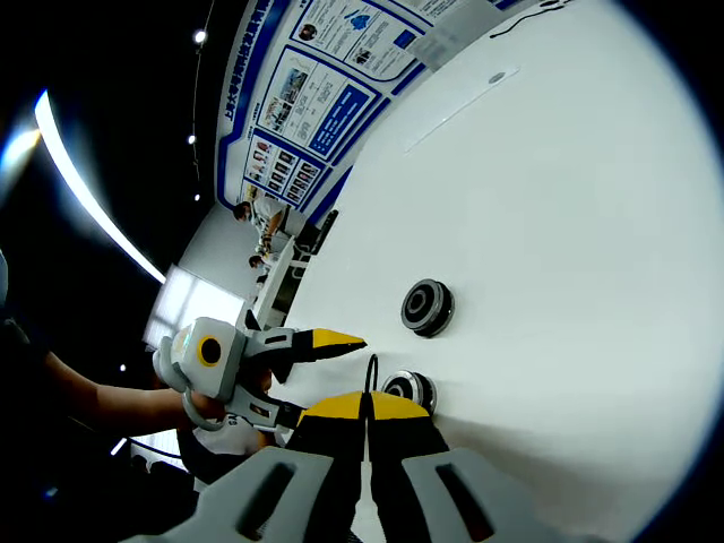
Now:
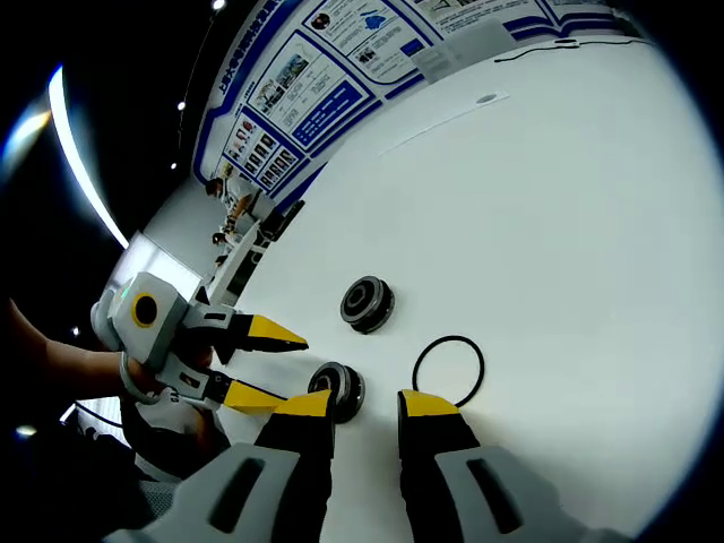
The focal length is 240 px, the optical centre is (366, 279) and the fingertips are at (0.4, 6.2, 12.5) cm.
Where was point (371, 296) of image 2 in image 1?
[432, 300]
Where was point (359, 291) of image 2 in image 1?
[418, 296]
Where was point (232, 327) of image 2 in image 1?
[295, 344]
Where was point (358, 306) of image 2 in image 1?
[419, 311]
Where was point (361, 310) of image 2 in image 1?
[424, 315]
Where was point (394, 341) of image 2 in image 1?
[461, 341]
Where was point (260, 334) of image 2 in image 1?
[323, 343]
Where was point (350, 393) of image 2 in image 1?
[423, 399]
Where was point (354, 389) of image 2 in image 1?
[427, 395]
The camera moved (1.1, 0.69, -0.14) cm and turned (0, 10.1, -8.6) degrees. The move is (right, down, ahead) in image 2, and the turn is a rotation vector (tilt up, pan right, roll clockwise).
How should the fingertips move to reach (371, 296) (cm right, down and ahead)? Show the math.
Match in image 1: (432, 300)
Lens distortion: too large to triangulate
Depth: about 17.3 cm
Right of the camera = (x - centre x) * depth / focal length = (371 - 366) * 17.3 / 240 = 0.4 cm
Down from the camera = (y - centre y) * depth / focal length = (296 - 279) * 17.3 / 240 = 1.2 cm
Offset = (right, down, depth) - fingertips = (0.4, 1.2, 17.3) - (0.4, 6.2, 12.5) = (0.0, -5.0, 4.8) cm
If I closed now, would that point be between the fingertips? no
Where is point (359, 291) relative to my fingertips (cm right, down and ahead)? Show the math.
Match in image 1: (418, 296)
Lens distortion: too large to triangulate
Depth: about 18.5 cm
Right of the camera = (x - centre x) * depth / focal length = (359 - 366) * 18.5 / 240 = -0.5 cm
Down from the camera = (y - centre y) * depth / focal length = (291 - 279) * 18.5 / 240 = 0.9 cm
Offset = (right, down, depth) - fingertips = (-0.5, 0.9, 18.5) - (0.4, 6.2, 12.5) = (-0.9, -5.3, 6.0) cm
If I closed now, would that point be between the fingertips? no
